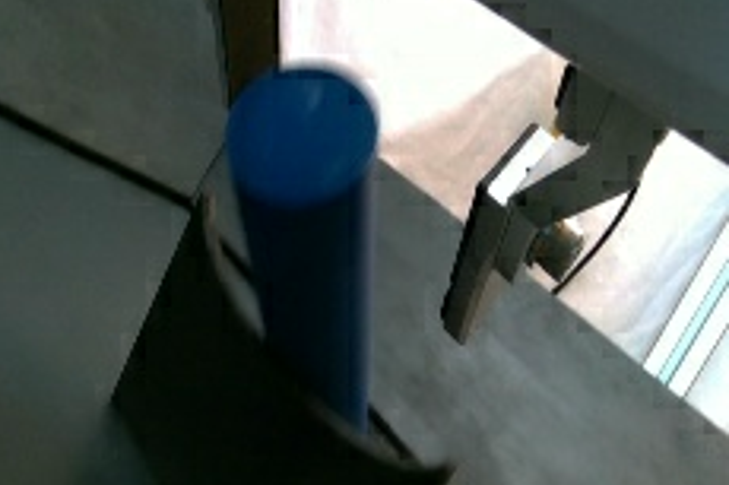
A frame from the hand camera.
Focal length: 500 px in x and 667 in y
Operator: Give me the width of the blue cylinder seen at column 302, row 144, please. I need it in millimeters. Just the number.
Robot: 33
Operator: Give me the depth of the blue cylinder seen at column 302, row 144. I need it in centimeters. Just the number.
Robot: 12.7
